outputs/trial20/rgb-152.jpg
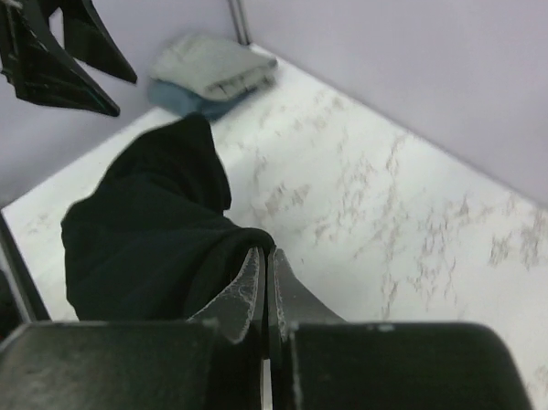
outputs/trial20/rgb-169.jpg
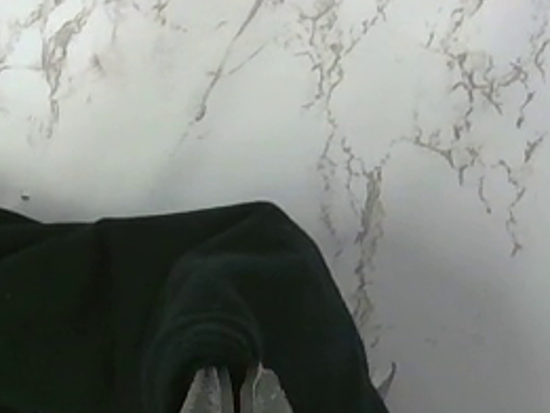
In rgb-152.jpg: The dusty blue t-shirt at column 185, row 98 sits 0.735 meters from the camera.
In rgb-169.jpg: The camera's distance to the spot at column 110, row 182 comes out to 0.327 meters.
